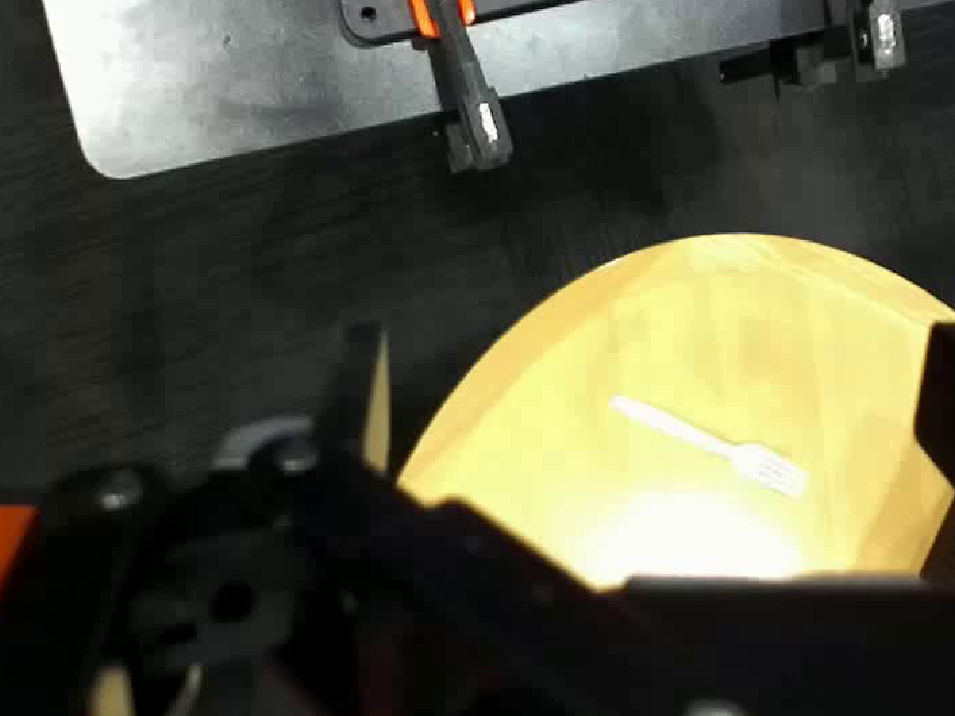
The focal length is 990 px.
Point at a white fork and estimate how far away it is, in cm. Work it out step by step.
Location: (759, 465)
Opposite edges: (624, 396), (807, 487)
Apparent size = √((807 - 624)² + (487 - 396)²) = 204 px
Actual size ≈ 16.4 cm
Depth = focal length × actual size / apparent size = 990 × 16.4 / 204 = 79.6 cm
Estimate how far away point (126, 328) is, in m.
1.220
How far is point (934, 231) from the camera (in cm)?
131.1
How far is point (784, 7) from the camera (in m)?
0.514
